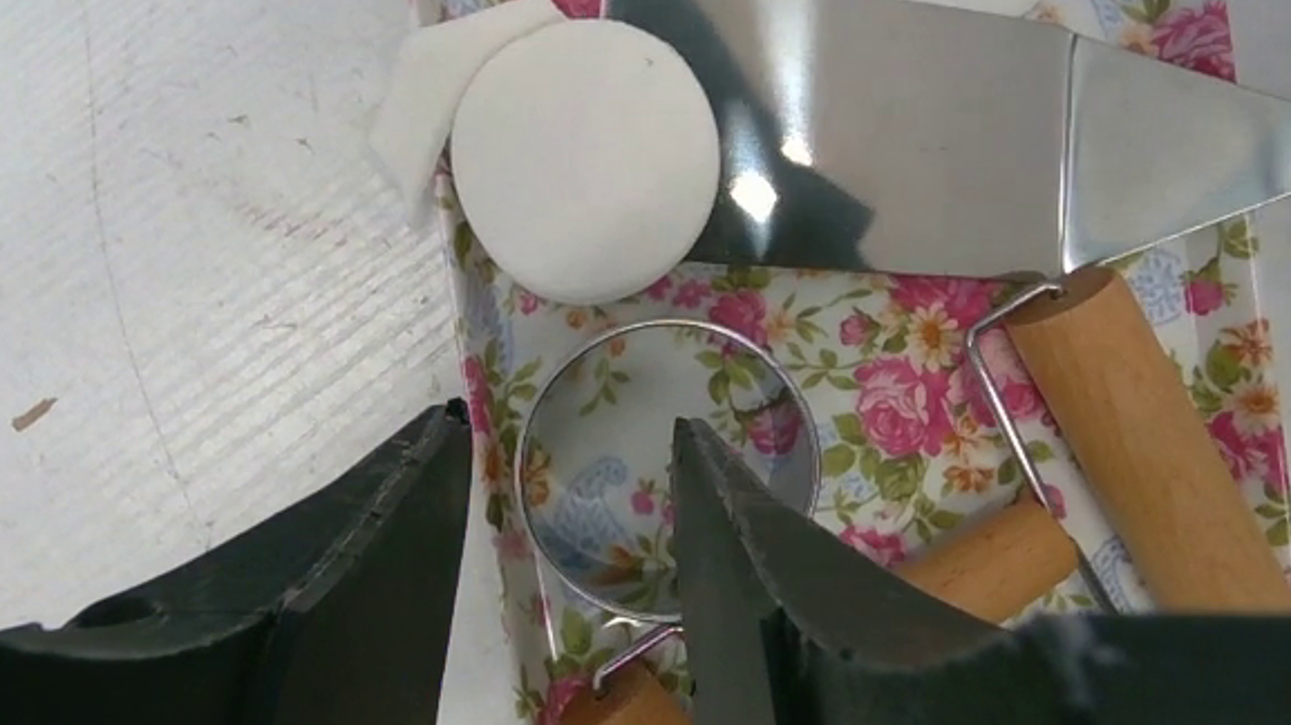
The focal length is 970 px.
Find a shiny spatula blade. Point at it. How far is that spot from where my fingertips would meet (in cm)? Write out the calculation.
Where the fingertips would meet: at (565, 433), depth: about 14.9 cm
Shiny spatula blade: at (956, 142), depth: about 25.9 cm
Forward = object depth - fingertip depth = 25.9 - 14.9 = 11.0 cm
Right of the fingertips: about 10.1 cm
Down from the fingertips: about -6.5 cm
Straight-line distance = sqrt(forward^2 + right^2 + down^2) = sqrt(11.0^2 + 10.1^2 + (-6.5)^2) = 16.3 cm
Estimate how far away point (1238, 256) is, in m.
0.261
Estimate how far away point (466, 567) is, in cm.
25.4
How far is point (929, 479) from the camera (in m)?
0.262
